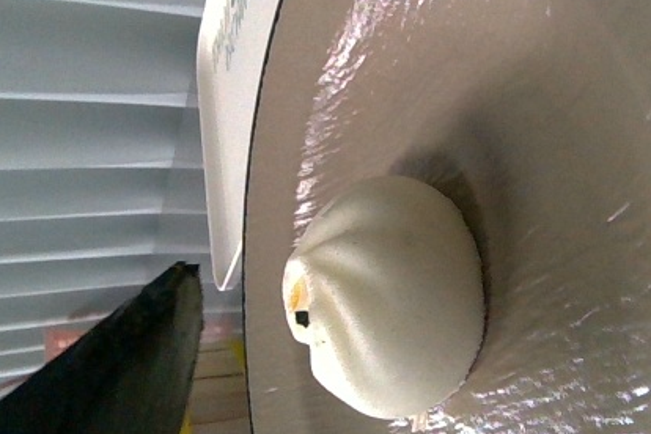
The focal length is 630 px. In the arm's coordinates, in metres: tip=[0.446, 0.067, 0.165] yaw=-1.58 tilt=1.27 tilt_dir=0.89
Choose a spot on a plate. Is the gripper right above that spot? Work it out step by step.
Plate: at (549, 8)
Where the gripper would land: (580, 276)
Offset right in the image ≈ 0.003 m
Offset up in the image ≈ 0.047 m
Image right, in the arm's axes = (cos(yaw), sin(yaw)) = (cos(-1.58), sin(-1.58)) = (-0.009, -1.000)
Image up, in the arm's axes = (-sin(yaw), cos(yaw)) = (1.000, -0.009)
Move = offset right × image right + offset up × image up = 0.003 × (-0.009, -1.000) + 0.047 × (1.000, -0.009) = (0.047, -0.003) m
Goal = tip + move = (0.446, 0.067) + (0.047, -0.003) = (0.493, 0.064) m
Length of the move = √(0.047² + (-0.003)²) = 0.047 m
Lined up (within 0.02 m)? 0.047 ≥ 0.02, so no
